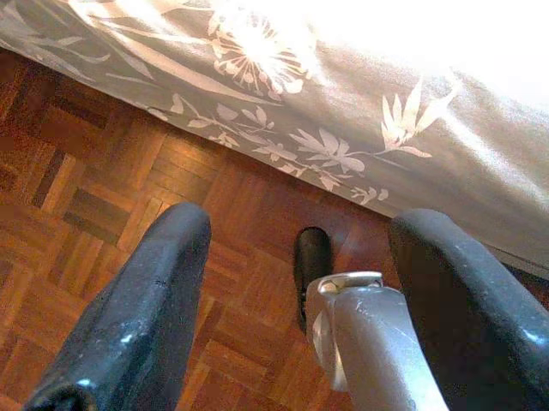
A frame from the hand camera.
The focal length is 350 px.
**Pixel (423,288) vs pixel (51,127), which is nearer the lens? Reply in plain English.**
Pixel (423,288) is closer.

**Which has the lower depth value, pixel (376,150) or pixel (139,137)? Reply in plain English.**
That would be pixel (376,150).

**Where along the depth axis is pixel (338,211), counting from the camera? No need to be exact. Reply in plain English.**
66 centimetres.

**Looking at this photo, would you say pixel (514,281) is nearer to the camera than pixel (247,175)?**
yes

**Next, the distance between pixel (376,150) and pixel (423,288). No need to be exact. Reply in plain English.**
~22 centimetres

